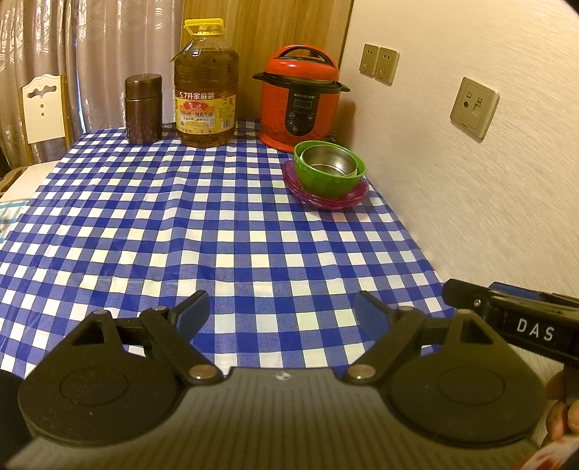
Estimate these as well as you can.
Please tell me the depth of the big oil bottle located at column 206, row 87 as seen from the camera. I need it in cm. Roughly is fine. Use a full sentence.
From where the picture was taken, the big oil bottle located at column 206, row 87 is about 58 centimetres away.
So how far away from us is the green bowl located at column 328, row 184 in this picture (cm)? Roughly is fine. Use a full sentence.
Along the camera's viewing axis, the green bowl located at column 328, row 184 is 49 centimetres out.
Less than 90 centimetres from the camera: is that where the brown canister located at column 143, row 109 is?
yes
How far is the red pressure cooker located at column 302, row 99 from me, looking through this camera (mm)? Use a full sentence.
The red pressure cooker located at column 302, row 99 is at a depth of 605 millimetres.
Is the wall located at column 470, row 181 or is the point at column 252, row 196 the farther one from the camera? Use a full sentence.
Between the wall located at column 470, row 181 and the point at column 252, row 196, the more distant from the lens is the point at column 252, row 196.
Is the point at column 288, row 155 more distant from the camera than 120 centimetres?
no
